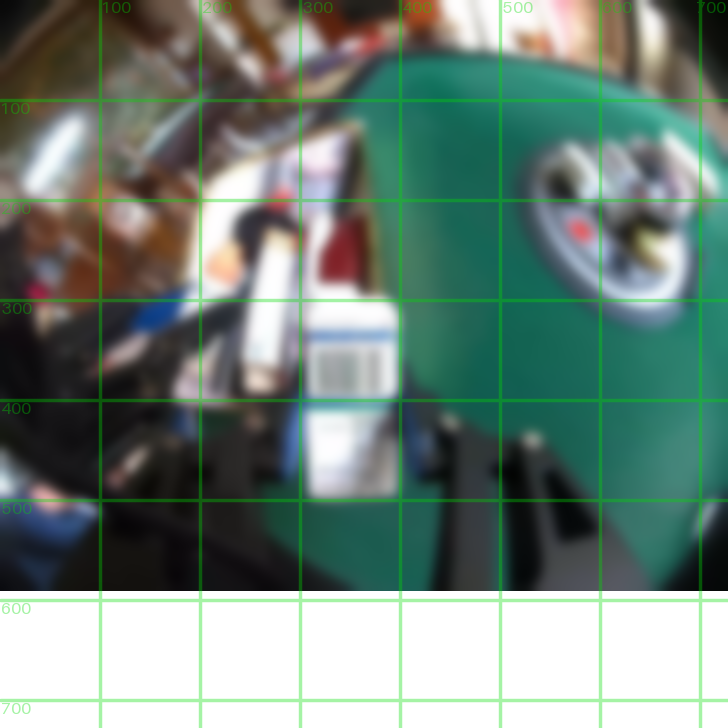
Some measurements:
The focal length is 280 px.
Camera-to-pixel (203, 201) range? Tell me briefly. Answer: The depth is 0.347 meters.
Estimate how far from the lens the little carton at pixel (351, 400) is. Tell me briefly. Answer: The depth is 0.096 meters.
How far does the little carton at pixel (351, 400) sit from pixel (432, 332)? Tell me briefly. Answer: 0.132 meters
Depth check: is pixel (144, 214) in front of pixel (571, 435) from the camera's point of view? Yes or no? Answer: no
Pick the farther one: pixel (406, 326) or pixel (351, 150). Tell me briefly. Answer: I think pixel (351, 150).
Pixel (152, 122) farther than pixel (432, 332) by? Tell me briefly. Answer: Pixel (152, 122) sits 1.555 meters further back.
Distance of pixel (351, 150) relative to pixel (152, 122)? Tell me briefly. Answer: Approximately 2.843 meters.
